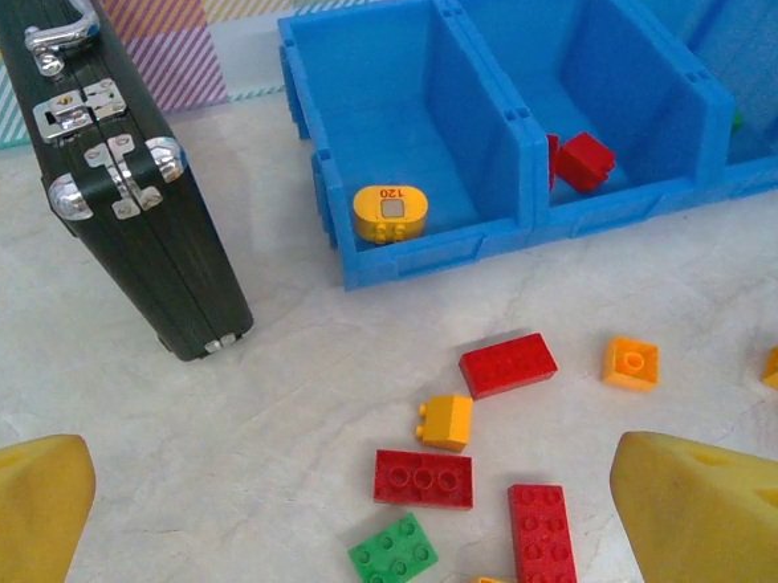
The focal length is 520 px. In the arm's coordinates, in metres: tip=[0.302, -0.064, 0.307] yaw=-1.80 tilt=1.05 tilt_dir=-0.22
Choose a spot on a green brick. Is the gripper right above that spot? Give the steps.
Green brick: pixel (399, 553)
Where the gripper would land: (360, 572)
Error right in the image: about 0.024 m
Error up in the image: about 0.011 m
Image right, in the arm's axes = (cos(yaw), sin(yaw)) = (cos(-1.80), sin(-1.80)) = (-0.227, -0.974)
Image up, in the arm's axes = (-sin(yaw), cos(yaw)) = (0.974, -0.227)
Move = error right * image right + error up * image up = 0.024 * (-0.227, -0.974) + 0.011 * (0.974, -0.227) = (0.005, -0.026) m
Goal = tip + move = (0.302, -0.064) + (0.005, -0.026) = (0.307, -0.090) m
Distance to move = sqrt(0.005^2 + (-0.026)^2) = 0.026 m
Lined up (within 0.02 m)? 0.026 >= 0.02, so no
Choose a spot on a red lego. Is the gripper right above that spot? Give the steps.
Red lego: pixel (435, 480)
Where the gripper would land: (360, 572)
Error right in the image: about 0.050 m
Error up in the image: about 0.053 m
Image right, in the arm's axes = (cos(yaw), sin(yaw)) = (cos(-1.80), sin(-1.80)) = (-0.227, -0.974)
Image up, in the arm's axes = (-sin(yaw), cos(yaw)) = (0.974, -0.227)
Move = error right * image right + error up * image up = 0.050 * (-0.227, -0.974) + 0.053 * (0.974, -0.227) = (0.040, -0.061) m
Goal = tip + move = (0.302, -0.064) + (0.040, -0.061) = (0.342, -0.125) m
Distance to move = sqrt(0.040^2 + (-0.061)^2) = 0.073 m
Lined up (within 0.02 m)? 0.073 >= 0.02, so no
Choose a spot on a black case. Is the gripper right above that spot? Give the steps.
Black case: pixel (119, 184)
Where the gripper would land: (360, 572)
Error right in the image: about -0.106 m
Error up in the image: about 0.143 m
Image right, in the arm's axes = (cos(yaw), sin(yaw)) = (cos(-1.80), sin(-1.80)) = (-0.227, -0.974)
Image up, in the arm's axes = (-sin(yaw), cos(yaw)) = (0.974, -0.227)
Move = error right * image right + error up * image up = -0.106 * (-0.227, -0.974) + 0.143 * (0.974, -0.227) = (0.163, 0.071) m
Goal = tip + move = (0.302, -0.064) + (0.163, 0.071) = (0.465, 0.007) m
Distance to move = sqrt(0.163^2 + 0.071^2) = 0.178 m
Lined up (within 0.02 m)? 0.178 >= 0.02, so no
